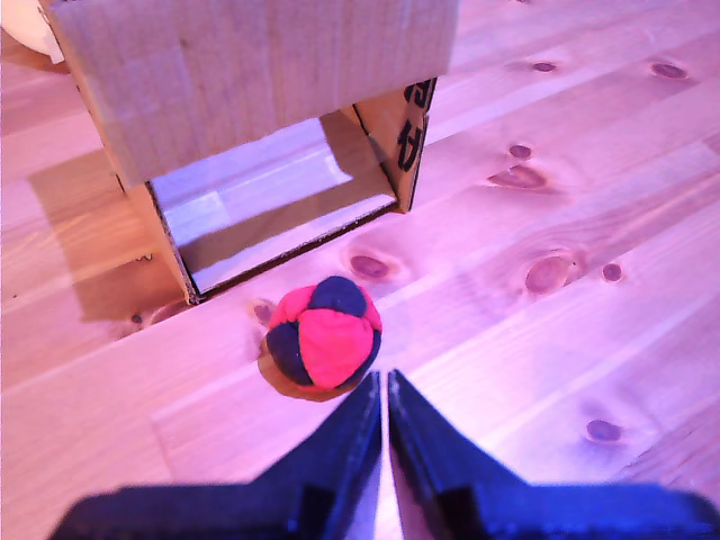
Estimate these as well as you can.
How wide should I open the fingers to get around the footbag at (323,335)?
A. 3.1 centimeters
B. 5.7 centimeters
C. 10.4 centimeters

B

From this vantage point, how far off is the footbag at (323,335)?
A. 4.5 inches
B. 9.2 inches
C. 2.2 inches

B

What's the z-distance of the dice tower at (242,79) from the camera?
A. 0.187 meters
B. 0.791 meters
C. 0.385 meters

A

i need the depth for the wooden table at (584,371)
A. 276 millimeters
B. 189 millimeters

A

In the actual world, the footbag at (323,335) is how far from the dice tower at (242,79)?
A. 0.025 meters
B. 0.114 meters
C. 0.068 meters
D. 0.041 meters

B

